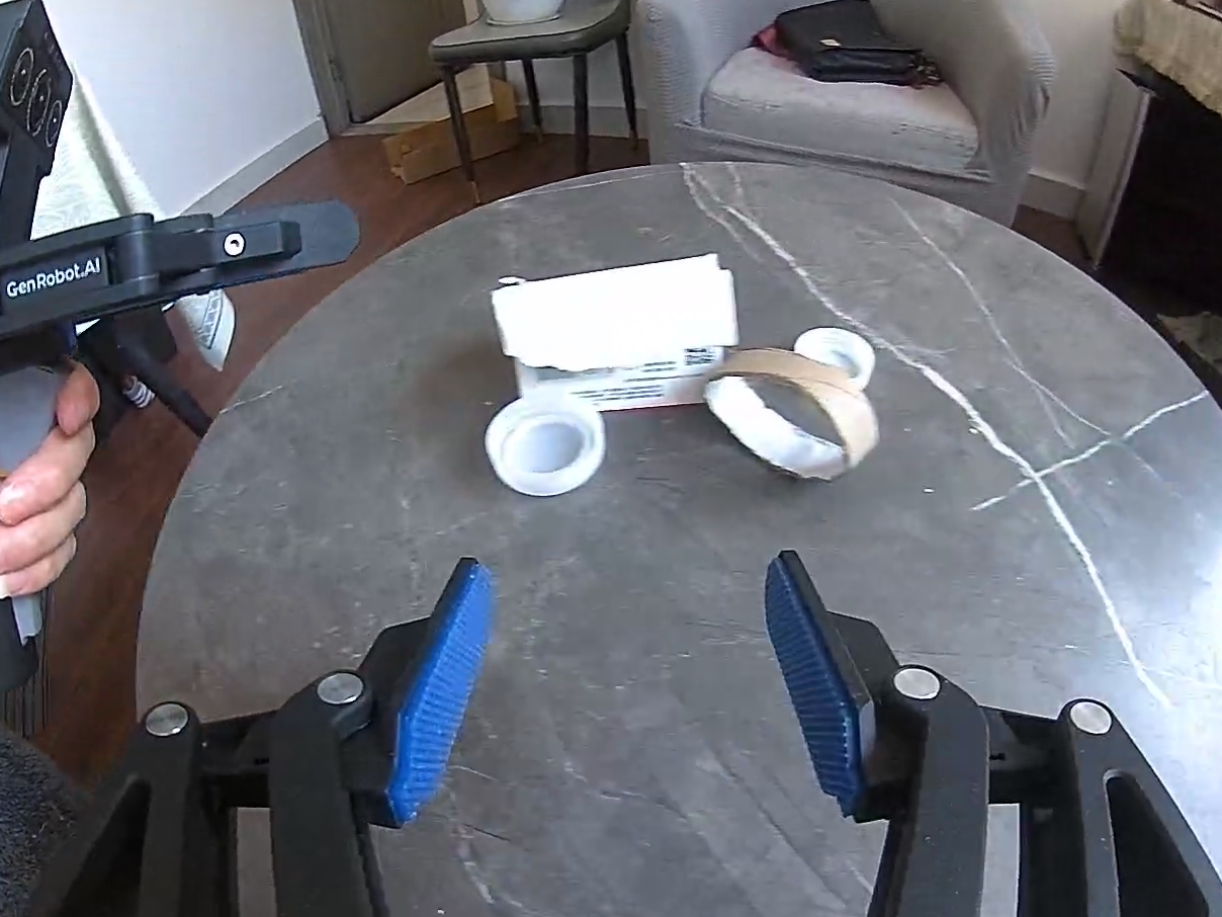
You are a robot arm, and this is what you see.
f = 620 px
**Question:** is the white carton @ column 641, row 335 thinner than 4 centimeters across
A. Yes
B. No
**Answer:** B

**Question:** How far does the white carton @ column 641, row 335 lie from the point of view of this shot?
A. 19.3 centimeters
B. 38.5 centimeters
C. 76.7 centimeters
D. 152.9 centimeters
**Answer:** A

